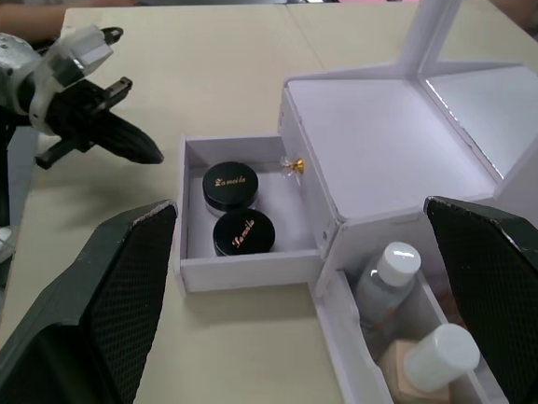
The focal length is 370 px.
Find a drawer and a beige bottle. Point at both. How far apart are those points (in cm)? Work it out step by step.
Drawer: pixel (293, 263), depth ≈ 30.2 cm
Beige bottle: pixel (420, 370), depth ≈ 21.2 cm
Difference across the image ≈ 8.1 cm
Depth difference = 30.2 - 21.2 = 9.0 cm
Straight-line distance = √(difference across the image² + depth difference²) = √(8.1² + 9.0²) = 12.1 cm
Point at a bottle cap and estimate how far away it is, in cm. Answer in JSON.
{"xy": [447, 355], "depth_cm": 19.7}
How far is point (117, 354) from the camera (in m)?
0.064
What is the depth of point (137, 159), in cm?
35.3
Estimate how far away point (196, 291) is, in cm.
33.0
